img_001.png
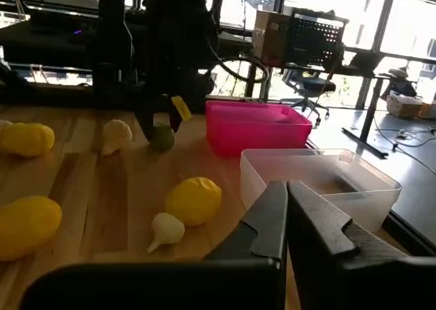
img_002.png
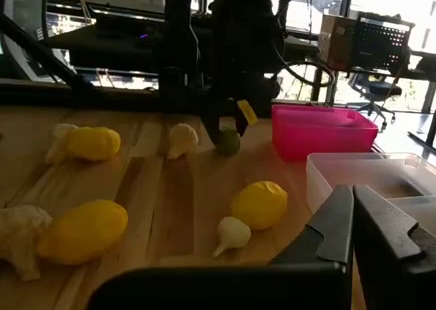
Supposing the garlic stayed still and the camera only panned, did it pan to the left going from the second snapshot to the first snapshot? no
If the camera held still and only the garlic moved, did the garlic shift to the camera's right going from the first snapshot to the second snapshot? yes
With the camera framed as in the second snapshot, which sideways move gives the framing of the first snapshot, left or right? right
